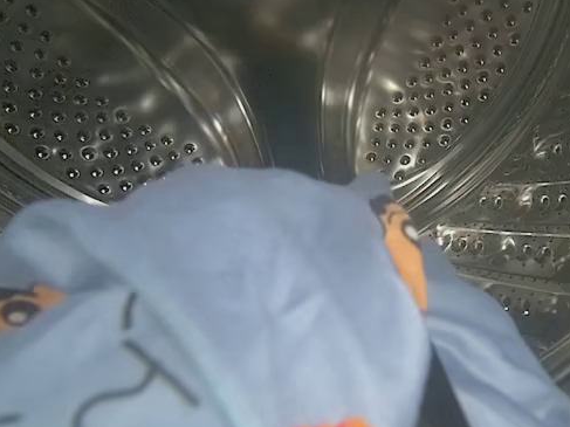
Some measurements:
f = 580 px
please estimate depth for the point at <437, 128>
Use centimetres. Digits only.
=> 46.0
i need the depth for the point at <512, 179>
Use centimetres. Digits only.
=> 43.5
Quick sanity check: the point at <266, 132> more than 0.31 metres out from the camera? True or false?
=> true
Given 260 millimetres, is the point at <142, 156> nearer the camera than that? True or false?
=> false
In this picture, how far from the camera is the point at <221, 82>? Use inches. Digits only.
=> 17.7
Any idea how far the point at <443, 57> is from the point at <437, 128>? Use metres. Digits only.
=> 0.061
